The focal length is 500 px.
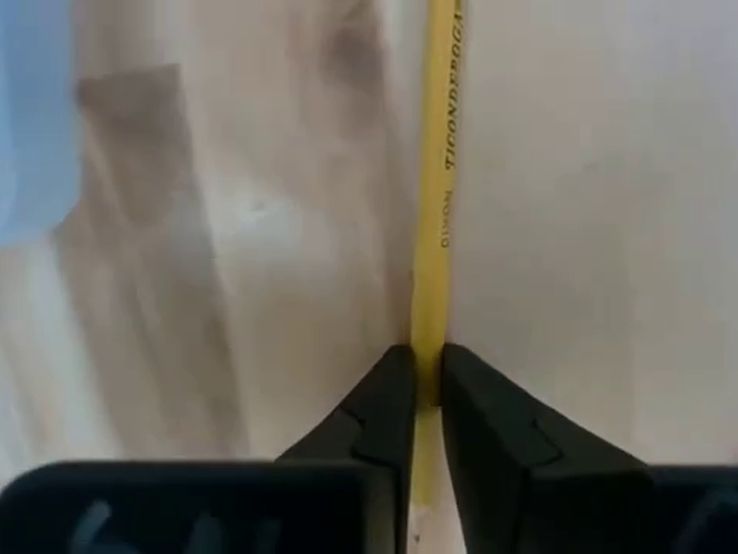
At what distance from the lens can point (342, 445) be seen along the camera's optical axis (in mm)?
63

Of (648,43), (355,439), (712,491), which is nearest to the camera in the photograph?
(712,491)

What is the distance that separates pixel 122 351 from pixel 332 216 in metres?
0.053

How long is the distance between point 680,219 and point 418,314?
5.7cm

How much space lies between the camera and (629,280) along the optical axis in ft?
0.332

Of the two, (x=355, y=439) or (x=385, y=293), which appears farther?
(x=385, y=293)

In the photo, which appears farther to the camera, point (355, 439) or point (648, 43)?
point (648, 43)

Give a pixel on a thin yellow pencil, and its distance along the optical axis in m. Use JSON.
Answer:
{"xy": [432, 183], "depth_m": 0.093}

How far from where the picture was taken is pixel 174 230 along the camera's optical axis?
0.102 metres

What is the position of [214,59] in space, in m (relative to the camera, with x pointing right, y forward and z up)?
(-0.030, 0.097, 0.042)

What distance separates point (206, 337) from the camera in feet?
0.346

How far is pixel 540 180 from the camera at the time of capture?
0.099 meters

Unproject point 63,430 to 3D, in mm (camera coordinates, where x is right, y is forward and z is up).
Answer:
(-66, 109, -33)

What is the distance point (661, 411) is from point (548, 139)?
0.209 feet

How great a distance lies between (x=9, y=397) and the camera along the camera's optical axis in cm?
10.9

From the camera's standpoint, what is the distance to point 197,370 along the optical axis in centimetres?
10.7

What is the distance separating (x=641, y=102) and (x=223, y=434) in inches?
4.35

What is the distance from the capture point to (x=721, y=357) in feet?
0.338
